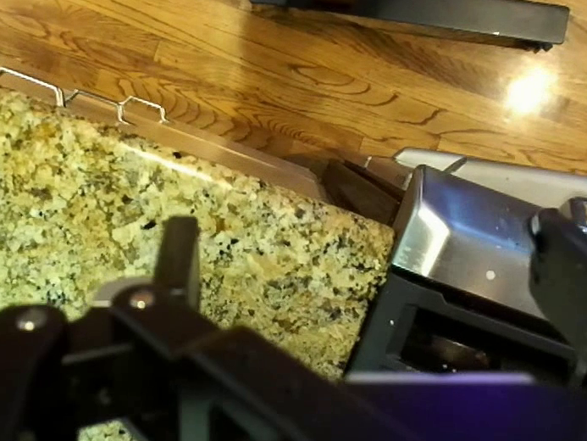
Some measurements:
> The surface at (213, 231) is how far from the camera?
0.53 m
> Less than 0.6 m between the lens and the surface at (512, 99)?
no
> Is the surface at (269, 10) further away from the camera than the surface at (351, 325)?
yes
